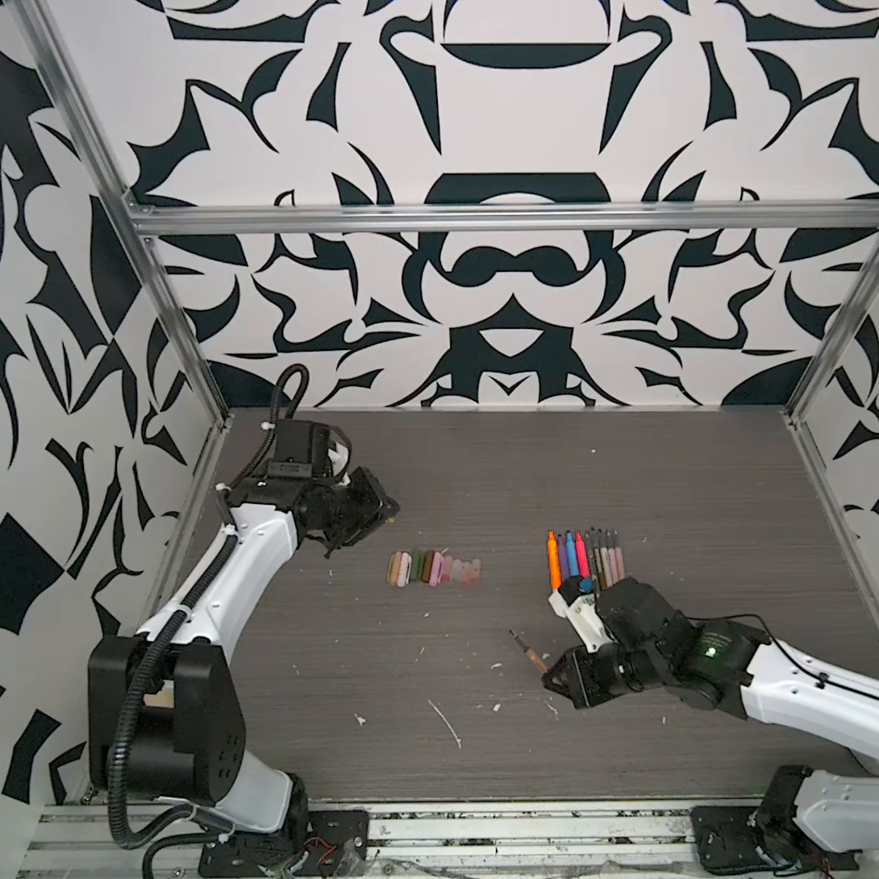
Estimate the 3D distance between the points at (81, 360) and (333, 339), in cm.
40.9
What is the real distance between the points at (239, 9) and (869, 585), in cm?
125.7
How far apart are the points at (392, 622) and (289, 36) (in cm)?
81.1
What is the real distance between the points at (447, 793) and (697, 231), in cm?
92.4
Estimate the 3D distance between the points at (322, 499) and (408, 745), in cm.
38.2
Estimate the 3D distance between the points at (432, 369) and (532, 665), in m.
0.634
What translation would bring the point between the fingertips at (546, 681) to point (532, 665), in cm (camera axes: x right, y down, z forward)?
-1.7, -1.6, 1.1
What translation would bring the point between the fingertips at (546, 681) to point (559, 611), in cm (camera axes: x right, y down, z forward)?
1.2, -9.7, -3.5
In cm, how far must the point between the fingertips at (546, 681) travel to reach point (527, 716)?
10.9
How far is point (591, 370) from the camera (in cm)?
122.0
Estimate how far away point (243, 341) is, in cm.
114.5
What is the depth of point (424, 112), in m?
0.850
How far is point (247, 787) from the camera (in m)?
0.570
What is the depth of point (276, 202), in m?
0.943
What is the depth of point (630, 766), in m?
0.811
